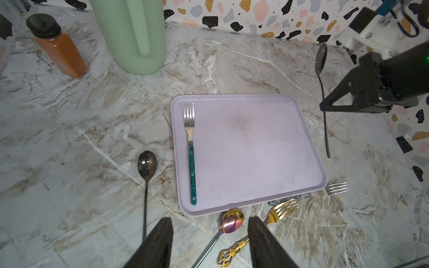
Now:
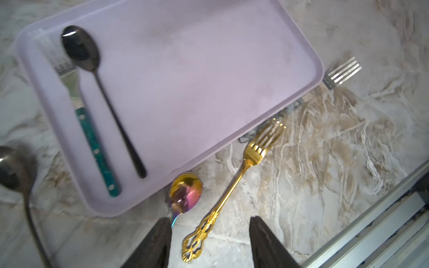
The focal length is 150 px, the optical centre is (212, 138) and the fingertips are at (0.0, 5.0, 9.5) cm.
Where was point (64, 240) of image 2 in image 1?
[156, 218]
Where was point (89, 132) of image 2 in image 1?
[192, 162]
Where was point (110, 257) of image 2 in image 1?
[176, 242]
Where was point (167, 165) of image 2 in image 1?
[224, 199]
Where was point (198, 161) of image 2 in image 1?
[242, 205]
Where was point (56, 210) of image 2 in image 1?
[157, 198]
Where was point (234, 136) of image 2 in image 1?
[266, 199]
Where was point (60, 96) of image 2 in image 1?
[182, 135]
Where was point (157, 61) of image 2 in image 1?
[234, 138]
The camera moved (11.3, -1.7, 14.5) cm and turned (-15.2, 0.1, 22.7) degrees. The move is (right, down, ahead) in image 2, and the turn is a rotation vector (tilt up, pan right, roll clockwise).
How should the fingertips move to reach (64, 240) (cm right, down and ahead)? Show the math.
Match in image 1: (156, 218)
Lens distortion: small
Corrected for the turn = (156, 218) rotated by (15.2, -0.1, -22.7) degrees = (186, 186)
Disparity in x = 186 − 64 = 122 px
Pixels from centre = 186 − 212 = -26 px
Depth = (focal length × move right − pixels from centre × move ahead) / disparity = (150 × 11.3 − (-26) × 14.5) / 122 = (1695 − (-377)) / 122 = 2072 / 122 = 17.0 cm
Right of the camera ≈ -16.8 cm
Down from the camera ≈ 10.9 cm
From the fingertips = (right, down, depth) − fingertips = (-16.8, 10.9, 17.0) − (0.0, 5.0, 9.5) = (-16.8, 5.9, 7.5) cm
Is that point where the fingertips would close? no
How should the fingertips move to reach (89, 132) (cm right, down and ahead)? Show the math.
Match in image 1: (192, 162)
Lens distortion: small
Corrected for the turn = (192, 162) rotated by (15.2, -0.1, -22.7) degrees = (195, 129)
Disparity in x = 195 − 89 = 106 px
Pixels from centre = 195 − 212 = -17 px
Depth = (focal length × move right − pixels from centre × move ahead) / disparity = (150 × 11.3 − (-17) × 14.5) / 106 = (1695 − (-246.5)) / 106 = 1941.5 / 106 = 18.3 cm
Right of the camera = (x − centre x) × depth / focal length = (89 − 212) × 18.3 / 150 = -15.0 cm
Down from the camera = (y − centre y) × depth / focal length = (132 − 138) × 18.3 / 150 = -0.7 cm
From the fingertips = (right, down, depth) − fingertips = (-15.0, -0.7, 18.3) − (0.0, 5.0, 9.5) = (-15.0, -5.7, 8.8) cm
Is that point where the fingertips would close? no
